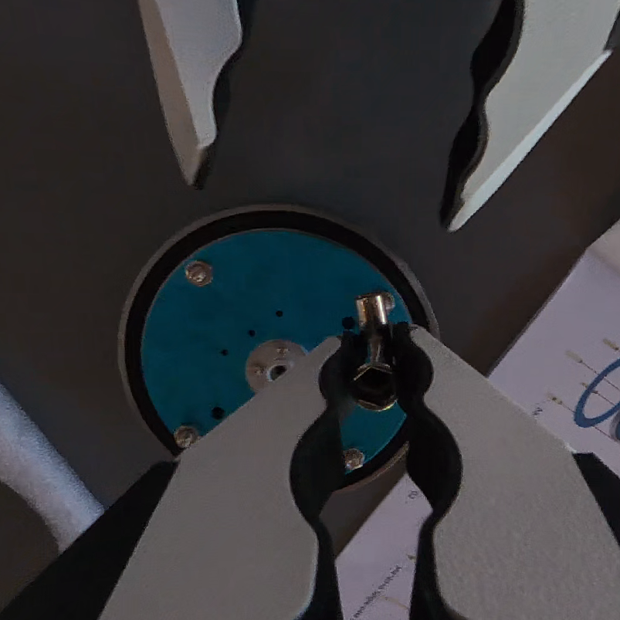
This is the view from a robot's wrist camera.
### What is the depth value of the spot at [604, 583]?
6.8 cm

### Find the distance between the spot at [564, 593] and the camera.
6.7 cm

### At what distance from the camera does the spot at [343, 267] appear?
17.8 cm

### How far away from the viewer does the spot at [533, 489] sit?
8.3 cm

